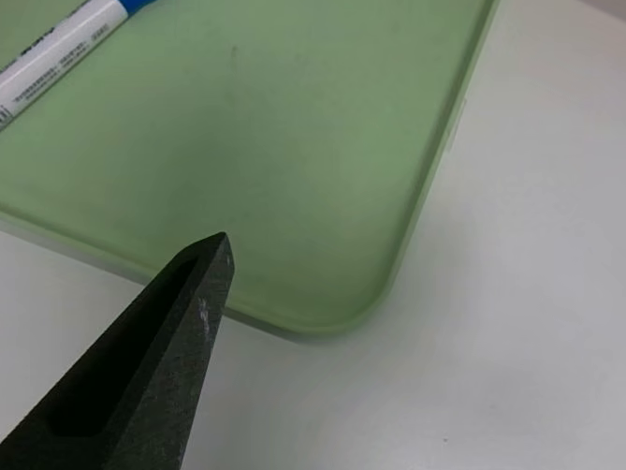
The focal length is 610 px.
How far from the camera would you say pixel x=142, y=98 is?
Answer: The estimated depth of pixel x=142, y=98 from the camera is 29.3 cm.
From this vantage point, how far off is pixel x=387, y=186?
Answer: In camera coordinates, pixel x=387, y=186 has a depth of 28.1 cm.
40 cm — is pixel x=400, y=151 closer than that to the camera? Yes or no?
Answer: Yes
i need the depth for pixel x=316, y=176
Answer: The z-distance from the camera to pixel x=316, y=176 is 28.2 cm.
distance from camera to pixel x=619, y=132?
Answer: The camera sees pixel x=619, y=132 at a depth of 29.3 cm.
Checking: how far is pixel x=619, y=132 from pixel x=387, y=186?
Answer: A straight line from pixel x=619, y=132 to pixel x=387, y=186 would be 12.5 cm long.
What is the Euclidean distance between pixel x=142, y=98 and pixel x=451, y=312?
Answer: The actual distance between pixel x=142, y=98 and pixel x=451, y=312 is close to 16.9 cm.
